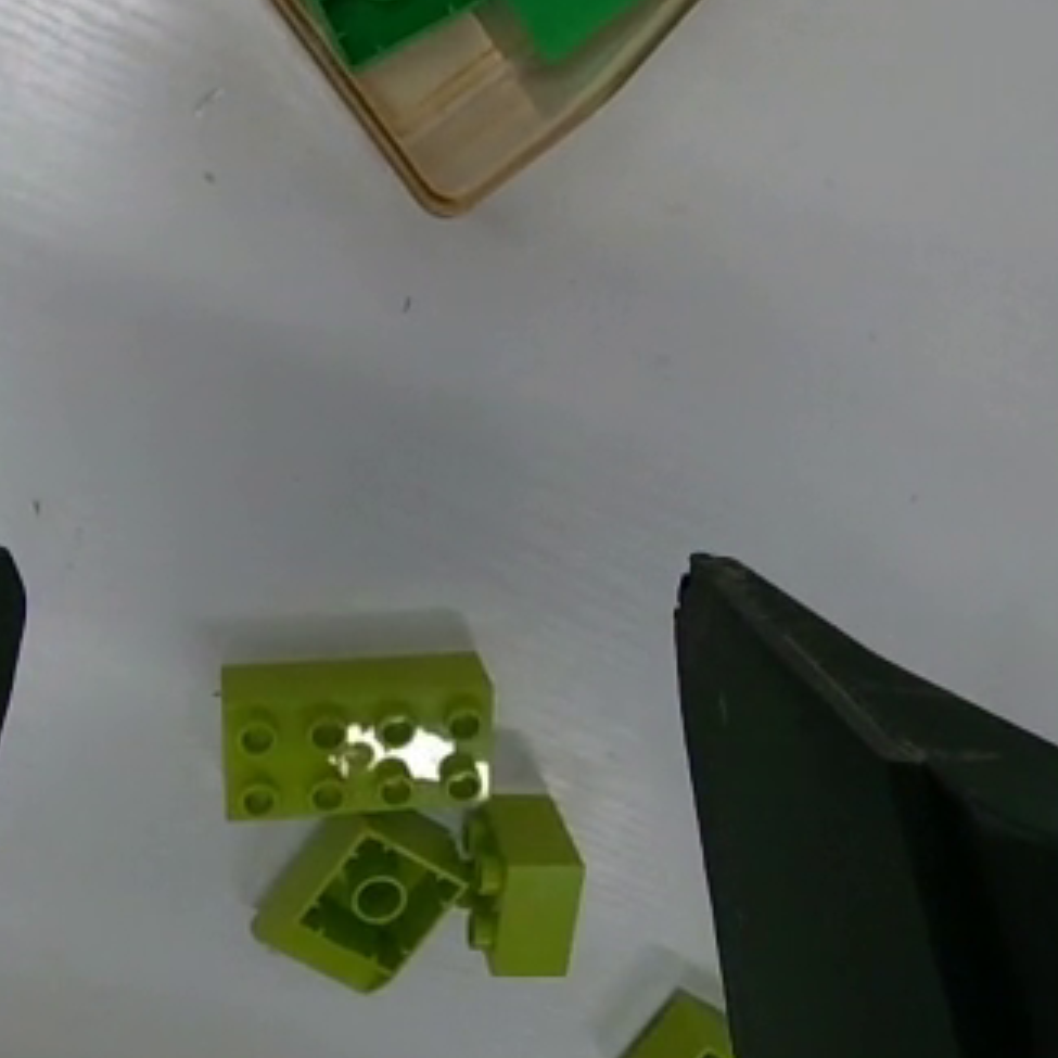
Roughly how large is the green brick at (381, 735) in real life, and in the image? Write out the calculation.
True size ≈ 6.2 cm
Edges: (221, 744), (488, 730)
Apparent size = √((488 − 221)² + (744 − 730)²) = 267 px
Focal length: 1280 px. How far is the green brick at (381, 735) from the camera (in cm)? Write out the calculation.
Depth = focal length × true size ÷ apparent size = 1280 × 6.2 ÷ 267 = 29.7 cm
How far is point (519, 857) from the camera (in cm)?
30.3
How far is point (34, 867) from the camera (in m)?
0.315
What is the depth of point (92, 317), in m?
0.279
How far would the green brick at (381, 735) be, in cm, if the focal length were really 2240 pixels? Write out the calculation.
Depth = focal length × true size ÷ apparent size = 2240 × 6.2 ÷ 267 = 52.0 cm
